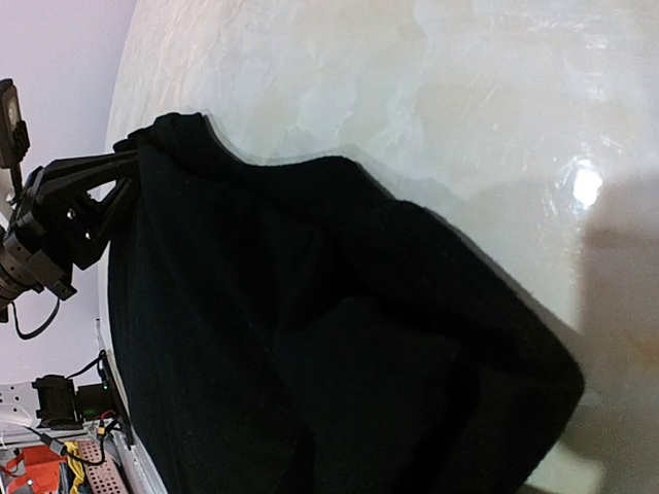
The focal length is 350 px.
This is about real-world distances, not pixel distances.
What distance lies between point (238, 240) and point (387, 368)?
7.2 centimetres

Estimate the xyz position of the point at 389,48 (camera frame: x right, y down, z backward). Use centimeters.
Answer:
(1.6, -5.5, -8.6)

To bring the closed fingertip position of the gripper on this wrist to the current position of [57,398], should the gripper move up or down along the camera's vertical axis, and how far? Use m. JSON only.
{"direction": "down", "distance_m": 0.185}

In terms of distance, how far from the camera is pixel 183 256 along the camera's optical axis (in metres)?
0.147

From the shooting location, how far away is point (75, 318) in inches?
23.66

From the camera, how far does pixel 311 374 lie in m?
0.085

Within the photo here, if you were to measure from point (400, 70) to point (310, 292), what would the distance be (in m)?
0.064

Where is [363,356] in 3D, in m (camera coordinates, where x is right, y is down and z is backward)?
(0.007, 0.025, -0.075)

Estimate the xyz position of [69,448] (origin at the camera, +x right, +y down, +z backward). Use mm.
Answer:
(-664, 514, -613)

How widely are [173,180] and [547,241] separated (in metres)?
0.157

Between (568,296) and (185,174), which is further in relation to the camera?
(185,174)

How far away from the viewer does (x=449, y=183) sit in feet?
0.250

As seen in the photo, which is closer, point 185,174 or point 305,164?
point 305,164

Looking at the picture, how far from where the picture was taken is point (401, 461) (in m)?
0.063

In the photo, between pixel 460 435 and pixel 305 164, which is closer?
pixel 460 435

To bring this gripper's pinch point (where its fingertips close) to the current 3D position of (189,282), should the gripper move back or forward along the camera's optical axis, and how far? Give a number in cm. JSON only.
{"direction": "forward", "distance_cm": 4.7}

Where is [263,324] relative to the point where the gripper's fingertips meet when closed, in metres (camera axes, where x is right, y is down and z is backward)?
(-0.022, -0.028, -0.012)

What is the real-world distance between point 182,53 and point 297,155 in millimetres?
177

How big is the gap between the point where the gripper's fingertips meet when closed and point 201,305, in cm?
7.4

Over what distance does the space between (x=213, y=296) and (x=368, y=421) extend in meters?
0.086

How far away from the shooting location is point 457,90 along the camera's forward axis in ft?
0.240

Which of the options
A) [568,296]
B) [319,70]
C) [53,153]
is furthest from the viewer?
[53,153]

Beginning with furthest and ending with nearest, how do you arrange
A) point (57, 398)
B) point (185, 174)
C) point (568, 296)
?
point (57, 398) > point (185, 174) > point (568, 296)

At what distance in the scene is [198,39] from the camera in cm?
19.3

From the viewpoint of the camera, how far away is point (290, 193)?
112mm

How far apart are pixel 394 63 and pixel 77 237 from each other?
23.1cm

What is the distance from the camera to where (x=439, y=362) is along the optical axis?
64 mm
